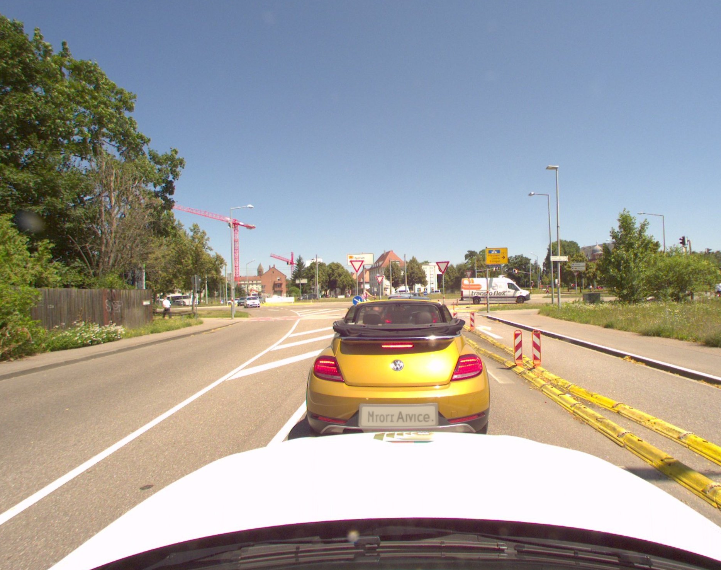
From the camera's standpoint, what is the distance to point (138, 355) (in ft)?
38.9

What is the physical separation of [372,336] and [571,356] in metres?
6.52

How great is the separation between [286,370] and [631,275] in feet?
75.5

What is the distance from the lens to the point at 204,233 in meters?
39.2

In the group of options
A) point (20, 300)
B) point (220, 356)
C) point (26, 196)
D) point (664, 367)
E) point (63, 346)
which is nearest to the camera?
point (664, 367)

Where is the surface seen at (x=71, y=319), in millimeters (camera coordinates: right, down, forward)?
(-10241, 1237, 14663)

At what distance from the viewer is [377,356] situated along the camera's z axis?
347 centimetres

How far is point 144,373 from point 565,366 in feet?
29.1

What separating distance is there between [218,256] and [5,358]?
88.3 feet

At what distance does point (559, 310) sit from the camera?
682 inches

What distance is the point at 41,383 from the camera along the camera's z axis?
8.19 metres

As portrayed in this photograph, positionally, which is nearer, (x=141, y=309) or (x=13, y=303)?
(x=13, y=303)

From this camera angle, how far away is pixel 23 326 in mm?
11372

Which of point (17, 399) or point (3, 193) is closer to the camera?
point (17, 399)

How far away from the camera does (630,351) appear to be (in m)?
7.81

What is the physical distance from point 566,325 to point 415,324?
1200cm

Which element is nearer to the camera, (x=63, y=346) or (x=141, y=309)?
(x=63, y=346)

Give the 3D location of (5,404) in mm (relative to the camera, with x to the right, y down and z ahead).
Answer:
(-5613, 1891, 6632)

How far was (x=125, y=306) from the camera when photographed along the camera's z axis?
17693mm

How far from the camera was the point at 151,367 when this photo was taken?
9458 mm

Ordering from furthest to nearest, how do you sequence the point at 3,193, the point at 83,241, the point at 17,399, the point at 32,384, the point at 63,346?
the point at 83,241 → the point at 3,193 → the point at 63,346 → the point at 32,384 → the point at 17,399

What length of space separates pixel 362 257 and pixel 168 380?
19022mm

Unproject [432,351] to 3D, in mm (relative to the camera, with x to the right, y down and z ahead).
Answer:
(704, 621, 3486)
